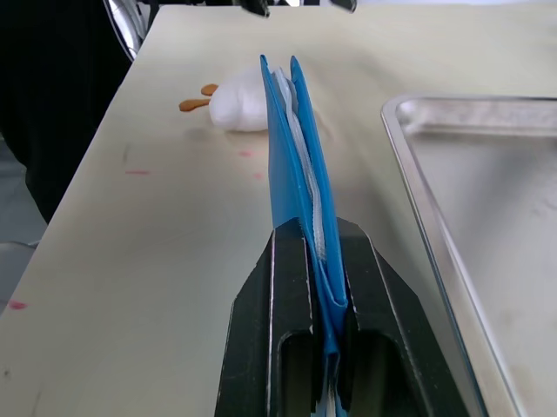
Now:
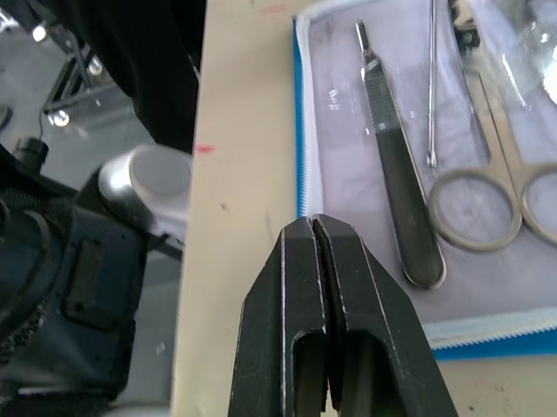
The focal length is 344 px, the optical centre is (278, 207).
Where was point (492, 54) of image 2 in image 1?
hidden
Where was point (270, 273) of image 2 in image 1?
on the gripper
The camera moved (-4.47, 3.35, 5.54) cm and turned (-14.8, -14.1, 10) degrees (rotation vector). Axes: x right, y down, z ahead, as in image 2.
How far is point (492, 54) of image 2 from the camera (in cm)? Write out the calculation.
Same point in image 1: hidden, so can't triangulate
Estimated depth ≈ 13.6 cm
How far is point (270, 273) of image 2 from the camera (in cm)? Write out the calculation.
Same point in image 1: it moves with the camera, so can't triangulate
Estimated depth ≈ 6.9 cm
